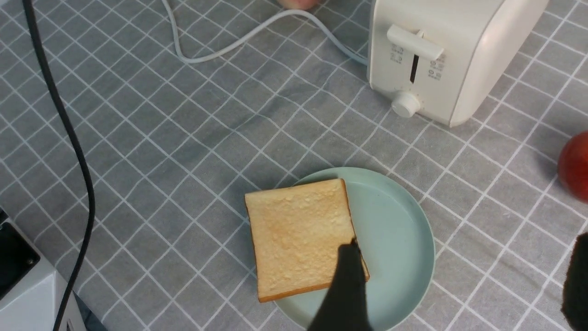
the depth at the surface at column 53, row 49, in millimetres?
674 millimetres.
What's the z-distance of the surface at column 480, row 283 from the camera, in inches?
16.9 inches.
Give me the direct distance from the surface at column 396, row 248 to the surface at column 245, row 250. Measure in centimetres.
17.1 centimetres.
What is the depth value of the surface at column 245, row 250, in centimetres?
48.1 centimetres.
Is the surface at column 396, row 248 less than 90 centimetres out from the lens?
Yes.
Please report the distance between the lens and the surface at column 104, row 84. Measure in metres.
0.625 metres.
